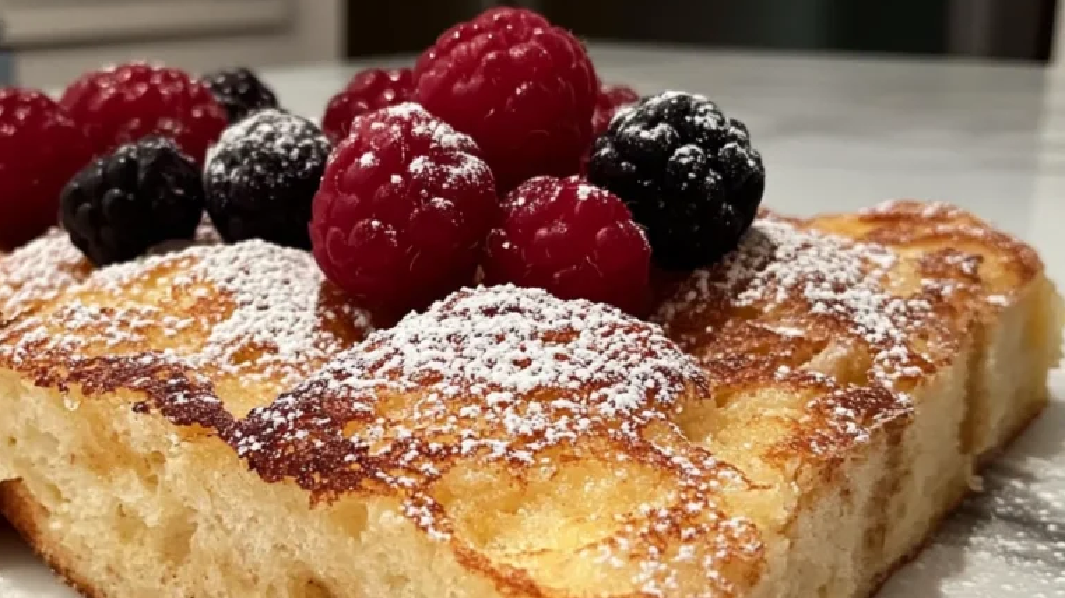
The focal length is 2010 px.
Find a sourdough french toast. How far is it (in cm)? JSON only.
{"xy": [523, 496], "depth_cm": 18.8}
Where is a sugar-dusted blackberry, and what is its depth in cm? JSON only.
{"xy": [681, 176], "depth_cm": 22.6}
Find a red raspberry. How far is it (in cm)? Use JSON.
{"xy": [403, 208], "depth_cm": 21.5}
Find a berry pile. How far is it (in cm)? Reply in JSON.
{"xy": [375, 165], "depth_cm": 21.6}
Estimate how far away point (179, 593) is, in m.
0.208
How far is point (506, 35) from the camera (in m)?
0.237
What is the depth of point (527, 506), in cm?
18.8
